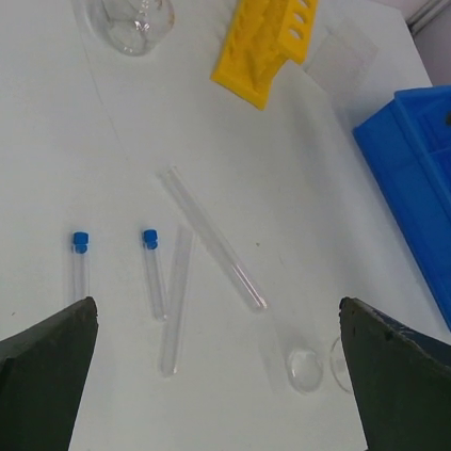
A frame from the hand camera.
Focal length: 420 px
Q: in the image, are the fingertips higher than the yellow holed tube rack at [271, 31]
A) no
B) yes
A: A
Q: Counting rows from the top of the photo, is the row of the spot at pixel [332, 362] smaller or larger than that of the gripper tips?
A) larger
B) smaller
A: A
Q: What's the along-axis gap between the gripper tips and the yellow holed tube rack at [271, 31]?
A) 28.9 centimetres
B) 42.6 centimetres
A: B
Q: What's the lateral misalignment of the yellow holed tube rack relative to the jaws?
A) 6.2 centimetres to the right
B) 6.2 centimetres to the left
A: A
